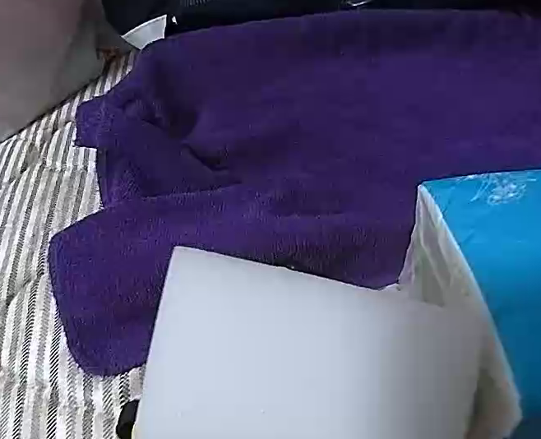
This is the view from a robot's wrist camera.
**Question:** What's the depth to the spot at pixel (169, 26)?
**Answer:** Around 32.5cm.

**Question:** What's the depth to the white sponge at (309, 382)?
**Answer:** Around 10.7cm.

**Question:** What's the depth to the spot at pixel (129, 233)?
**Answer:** Around 18.2cm.

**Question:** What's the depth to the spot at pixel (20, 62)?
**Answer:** Around 31.4cm.

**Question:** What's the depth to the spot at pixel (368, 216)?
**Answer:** Around 18.0cm.

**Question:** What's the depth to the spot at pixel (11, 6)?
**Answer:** Around 28.2cm.

